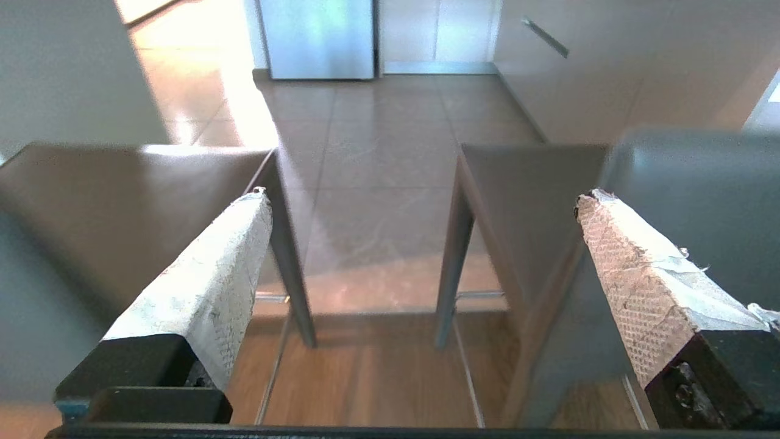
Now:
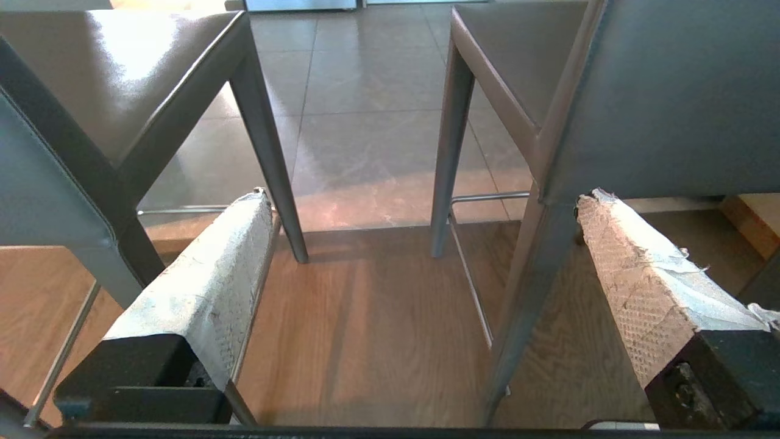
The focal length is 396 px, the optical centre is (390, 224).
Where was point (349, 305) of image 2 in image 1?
[354, 395]
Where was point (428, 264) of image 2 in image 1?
[431, 354]
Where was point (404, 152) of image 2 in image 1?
[413, 232]
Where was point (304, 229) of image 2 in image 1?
[314, 312]
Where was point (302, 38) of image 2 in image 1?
[321, 107]
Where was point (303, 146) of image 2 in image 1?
[317, 222]
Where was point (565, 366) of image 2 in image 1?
out of view
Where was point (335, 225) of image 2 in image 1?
[344, 308]
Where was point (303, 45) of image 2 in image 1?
[321, 115]
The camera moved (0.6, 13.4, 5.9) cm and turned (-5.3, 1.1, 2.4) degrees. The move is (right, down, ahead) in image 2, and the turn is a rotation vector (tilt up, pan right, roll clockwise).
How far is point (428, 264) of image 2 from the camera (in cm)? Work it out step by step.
In image 1: (431, 354)
Lens distortion: small
Without the rotation = (431, 354) rotated by (5.3, -1.1, -2.4) degrees = (427, 313)
Parallax in y = 313 - 264 = 49 px
Pixels from centre = 313 - 224 = 89 px
Depth = (focal length * move down - pixels from centre * move ahead) / parallax = (396 * 13.4 - 89 * 5.9) / 49 = (5306.4 - 525.1) / 49 = 4781.3 / 49 = 97.6 cm
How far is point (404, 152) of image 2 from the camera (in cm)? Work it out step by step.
In image 1: (413, 232)
Lens distortion: small
Without the rotation = (413, 232) rotated by (5.3, -1.1, -2.4) degrees = (405, 195)
Parallax in y = 195 - 152 = 43 px
Pixels from centre = 195 - 224 = -29 px
Depth = (focal length * move down - pixels from centre * move ahead) / parallax = (396 * 13.4 - (-29) * 5.9) / 43 = (5306.4 - (-171.1)) / 43 = 5477.5 / 43 = 127.4 cm
